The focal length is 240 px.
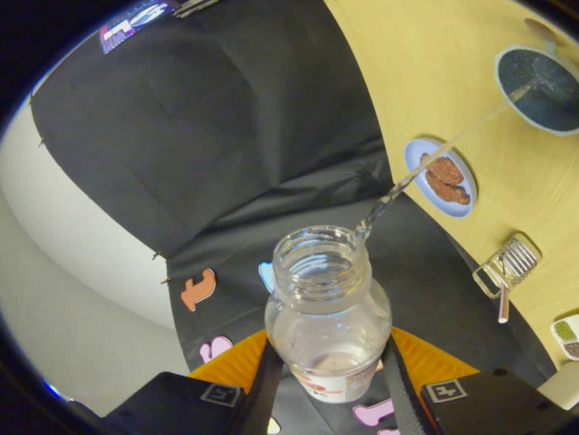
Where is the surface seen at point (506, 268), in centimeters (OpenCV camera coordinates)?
(33.2, 8.4, 24.2)

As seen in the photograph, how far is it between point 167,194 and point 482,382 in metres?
1.205

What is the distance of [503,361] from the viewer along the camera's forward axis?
30.8cm

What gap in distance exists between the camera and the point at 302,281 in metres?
0.086

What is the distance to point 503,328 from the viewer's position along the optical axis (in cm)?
36.9

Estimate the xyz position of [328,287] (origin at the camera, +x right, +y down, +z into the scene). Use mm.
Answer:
(14, 30, 84)

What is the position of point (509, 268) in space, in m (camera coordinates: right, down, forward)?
(0.337, 0.085, 0.238)

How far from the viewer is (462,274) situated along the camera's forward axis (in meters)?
0.526

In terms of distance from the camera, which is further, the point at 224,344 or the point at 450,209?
the point at 224,344

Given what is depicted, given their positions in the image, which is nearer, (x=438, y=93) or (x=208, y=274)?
(x=438, y=93)

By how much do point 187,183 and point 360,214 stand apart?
2.523 feet

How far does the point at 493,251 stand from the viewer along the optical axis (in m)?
0.360

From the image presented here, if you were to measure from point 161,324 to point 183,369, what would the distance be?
23.10 inches

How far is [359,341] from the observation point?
0.296ft

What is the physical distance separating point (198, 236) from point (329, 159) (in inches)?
34.10

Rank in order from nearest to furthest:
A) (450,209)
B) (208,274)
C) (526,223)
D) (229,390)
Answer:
(229,390), (526,223), (450,209), (208,274)

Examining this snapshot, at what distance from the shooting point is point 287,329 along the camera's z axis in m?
0.098

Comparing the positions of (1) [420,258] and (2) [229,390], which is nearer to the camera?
(2) [229,390]

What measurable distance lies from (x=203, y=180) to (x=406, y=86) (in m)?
0.907

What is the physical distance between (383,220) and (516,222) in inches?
20.02

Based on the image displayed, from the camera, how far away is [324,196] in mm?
962

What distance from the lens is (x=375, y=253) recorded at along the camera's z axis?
71.2 cm

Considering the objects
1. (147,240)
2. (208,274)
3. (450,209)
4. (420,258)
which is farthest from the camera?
(147,240)
